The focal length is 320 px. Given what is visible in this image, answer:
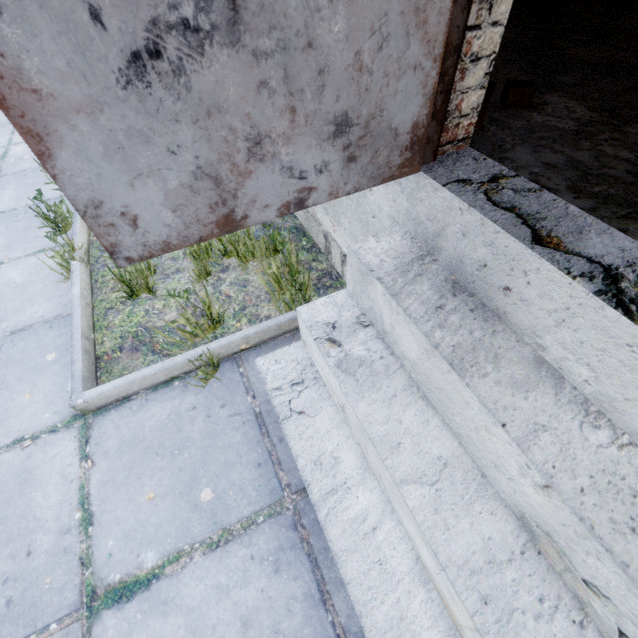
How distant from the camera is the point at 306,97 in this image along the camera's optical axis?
91 cm

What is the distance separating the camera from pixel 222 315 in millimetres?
2314

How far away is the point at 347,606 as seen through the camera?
4.59 ft

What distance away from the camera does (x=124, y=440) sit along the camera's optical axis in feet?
6.25

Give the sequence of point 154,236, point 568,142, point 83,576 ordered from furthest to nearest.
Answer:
point 83,576 > point 568,142 > point 154,236

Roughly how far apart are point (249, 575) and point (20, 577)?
1.11 meters

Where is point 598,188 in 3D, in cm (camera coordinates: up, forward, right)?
(47, 116, 101)

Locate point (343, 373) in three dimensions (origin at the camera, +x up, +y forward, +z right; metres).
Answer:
(-0.24, 1.43, 0.11)

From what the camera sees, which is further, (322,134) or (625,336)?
(322,134)

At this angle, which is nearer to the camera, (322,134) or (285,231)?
(322,134)

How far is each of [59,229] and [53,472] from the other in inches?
97.1

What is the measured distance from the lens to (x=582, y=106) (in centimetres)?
159

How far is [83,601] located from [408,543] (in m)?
1.50

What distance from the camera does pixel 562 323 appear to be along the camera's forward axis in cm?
98

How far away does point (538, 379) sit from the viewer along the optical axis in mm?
1041

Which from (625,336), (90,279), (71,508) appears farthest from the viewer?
(90,279)

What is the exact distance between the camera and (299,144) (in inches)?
39.4

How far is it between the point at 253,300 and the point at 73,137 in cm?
180

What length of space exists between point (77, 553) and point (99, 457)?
461 millimetres

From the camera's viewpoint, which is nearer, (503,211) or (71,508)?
(503,211)

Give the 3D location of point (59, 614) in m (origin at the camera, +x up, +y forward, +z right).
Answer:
(-1.33, 1.44, -1.17)

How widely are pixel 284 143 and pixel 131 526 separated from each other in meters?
1.93

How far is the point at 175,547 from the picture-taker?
1.57 meters
